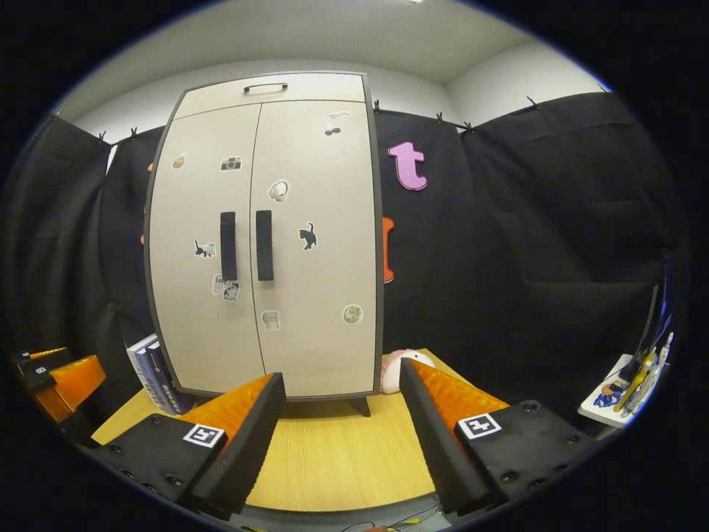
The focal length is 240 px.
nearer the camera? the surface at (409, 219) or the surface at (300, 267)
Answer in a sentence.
That would be the surface at (300, 267).
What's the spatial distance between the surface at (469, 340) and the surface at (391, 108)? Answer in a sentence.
It comes to 163.6 centimetres.
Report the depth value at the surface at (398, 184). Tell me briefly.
Estimated at 114.4 centimetres.
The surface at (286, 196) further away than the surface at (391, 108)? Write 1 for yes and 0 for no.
0
